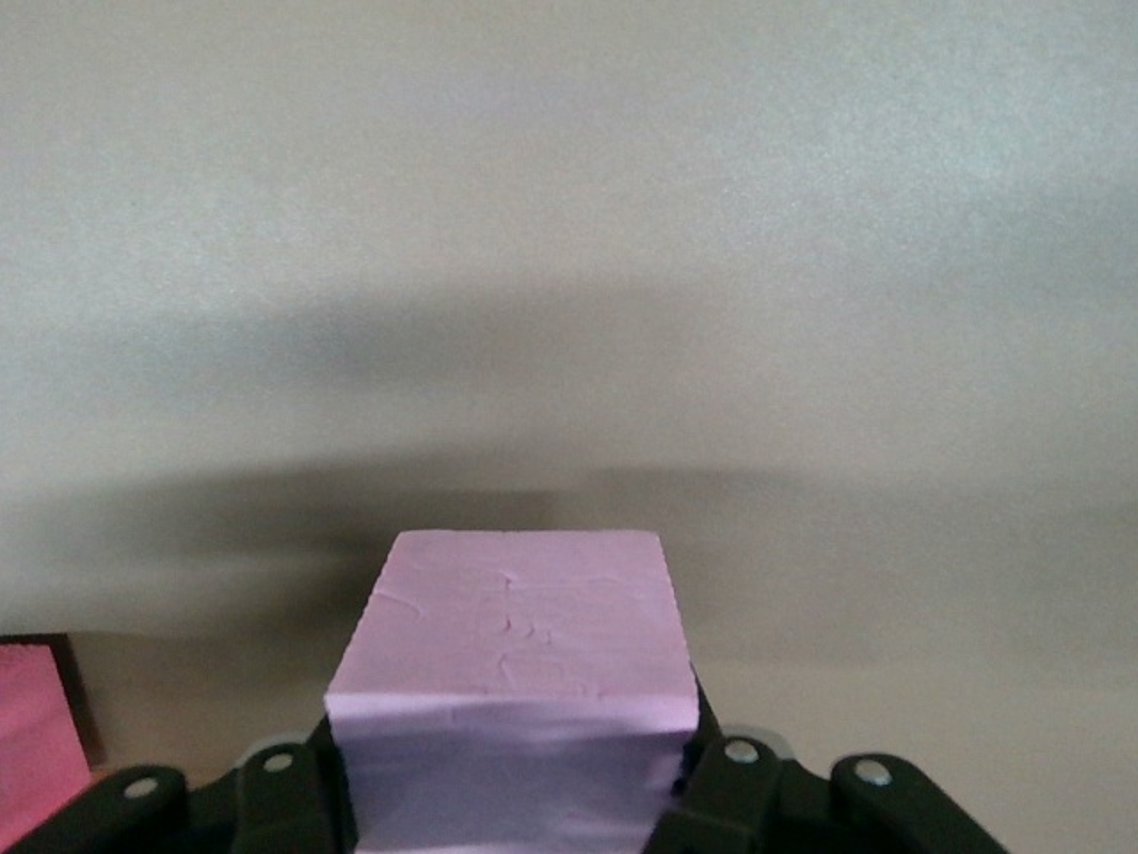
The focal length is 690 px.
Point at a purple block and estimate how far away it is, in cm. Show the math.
Position in the image: (511, 701)
Edges: (328, 692), (696, 692)
Apparent size = 696 - 328 = 368 px
Real size ≈ 6.2 cm
Depth = focal length * real size / apparent size = 690 * 6.2 / 368 = 11.6 cm
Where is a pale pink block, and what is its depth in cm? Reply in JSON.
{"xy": [45, 773], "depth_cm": 24.3}
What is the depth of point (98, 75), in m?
0.210
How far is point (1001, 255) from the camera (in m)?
0.196
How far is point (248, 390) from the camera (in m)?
0.231
